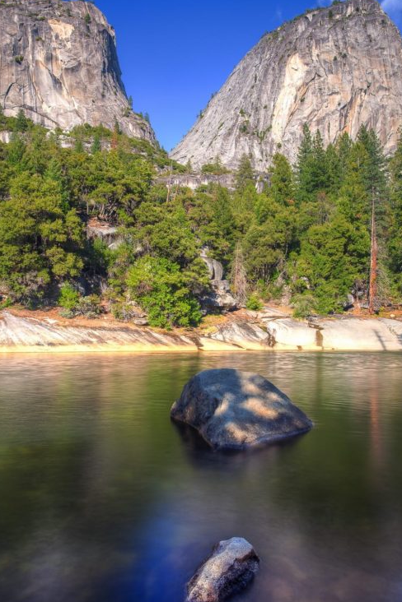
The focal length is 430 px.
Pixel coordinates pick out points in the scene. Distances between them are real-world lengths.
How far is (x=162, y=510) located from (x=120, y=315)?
1224 inches

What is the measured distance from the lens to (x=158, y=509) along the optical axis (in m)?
7.99

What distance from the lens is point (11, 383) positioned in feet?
66.0

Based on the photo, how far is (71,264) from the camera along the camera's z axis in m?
38.2

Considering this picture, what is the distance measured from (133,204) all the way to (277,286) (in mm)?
20515

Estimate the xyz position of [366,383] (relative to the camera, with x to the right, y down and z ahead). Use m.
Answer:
(8.05, 4.04, 21.39)

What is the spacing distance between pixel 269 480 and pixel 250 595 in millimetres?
3917

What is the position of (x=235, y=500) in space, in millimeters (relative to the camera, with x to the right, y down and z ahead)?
(659, 3889, 8403)

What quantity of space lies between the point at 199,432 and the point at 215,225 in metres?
41.6

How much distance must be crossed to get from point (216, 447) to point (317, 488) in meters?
3.12

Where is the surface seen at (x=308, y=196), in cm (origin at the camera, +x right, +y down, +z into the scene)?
(1607, -1578, 6573)

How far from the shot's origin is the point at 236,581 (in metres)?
5.65

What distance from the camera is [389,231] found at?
51.0 metres

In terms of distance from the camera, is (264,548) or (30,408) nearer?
(264,548)

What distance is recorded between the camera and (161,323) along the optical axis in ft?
124

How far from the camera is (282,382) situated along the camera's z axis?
21222 millimetres

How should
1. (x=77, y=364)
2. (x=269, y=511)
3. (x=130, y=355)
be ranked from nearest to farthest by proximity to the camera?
(x=269, y=511), (x=77, y=364), (x=130, y=355)

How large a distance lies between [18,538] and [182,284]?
32.2 meters

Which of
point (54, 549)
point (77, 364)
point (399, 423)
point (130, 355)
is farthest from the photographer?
point (130, 355)

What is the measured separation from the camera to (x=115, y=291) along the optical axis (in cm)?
4129

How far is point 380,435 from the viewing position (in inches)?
511

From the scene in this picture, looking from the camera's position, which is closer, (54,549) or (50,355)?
(54,549)

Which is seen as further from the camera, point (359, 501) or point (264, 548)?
point (359, 501)
